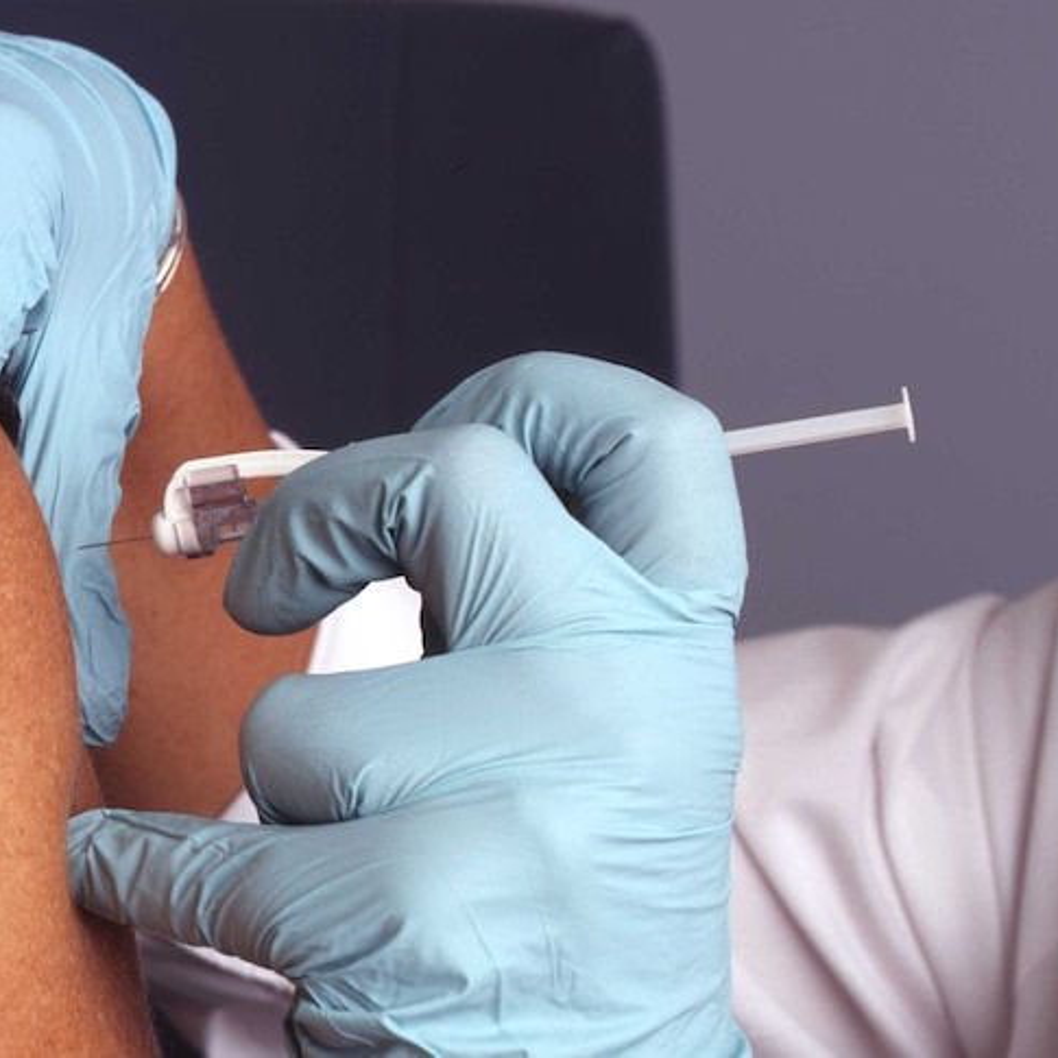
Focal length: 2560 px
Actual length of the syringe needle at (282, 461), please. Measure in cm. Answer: 15.2 cm
